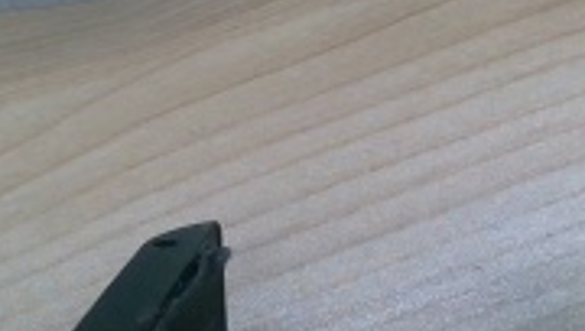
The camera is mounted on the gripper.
the surface at x=164, y=79 depth from viewpoint: 0.146 meters
the surface at x=170, y=76 depth from viewpoint: 0.146 meters
range to the surface at x=112, y=183: 0.132 meters
the surface at x=238, y=82 observed depth: 0.143 meters
the surface at x=521, y=202 depth: 0.121 meters
